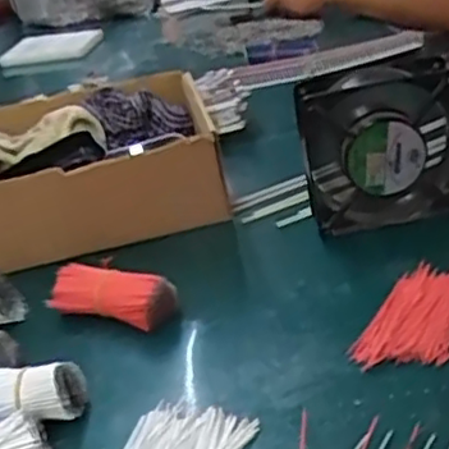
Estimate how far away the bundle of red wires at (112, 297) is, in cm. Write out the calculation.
Edges: (54, 282), (178, 309)
True size ≈ 9.0 cm
Apparent size = √((178 - 54)² + (309 - 282)²) = 127 px
Focal length ≈ 770 px
Distance from the camera = focal length · true size / apparent size = 770 · 9.0 / 127 = 54.6 cm
